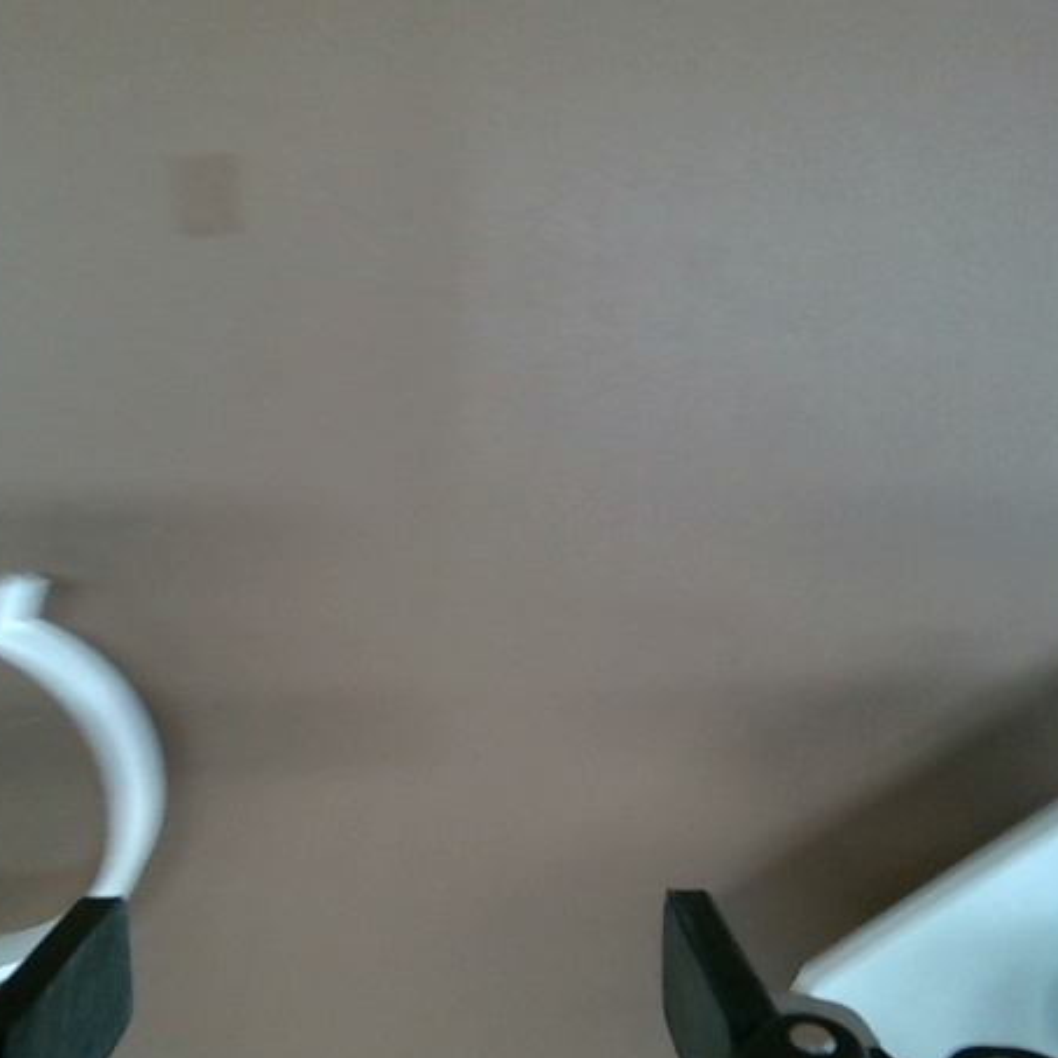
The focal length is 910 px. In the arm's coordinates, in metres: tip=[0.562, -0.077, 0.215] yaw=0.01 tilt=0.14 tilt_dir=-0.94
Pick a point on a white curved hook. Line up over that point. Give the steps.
White curved hook: at (103, 746)
Going straight down, the gripper lands at: (390, 611)
Error right in the picture: about -0.123 m
Error up in the picture: about -0.053 m
Picture right, in the arm's axes = (cos(yaw), sin(yaw)) = (cos(0.01), sin(0.01)) = (1.000, 0.010)
Picture up, in the arm's axes = (-sin(yaw), cos(yaw)) = (-0.010, 1.000)
Move = error right * picture right + error up * picture up = -0.123 * (1.000, 0.010) + (-0.053) * (-0.010, 1.000) = (-0.122, -0.054) m
Target = tip + move = (0.562, -0.077) + (-0.122, -0.054) = (0.440, -0.131) m
Length of the move = sqrt((-0.122)^2 + (-0.054)^2) = 0.133 m
Lined up already (within 0.02 m)? 0.133 >= 0.02, so no
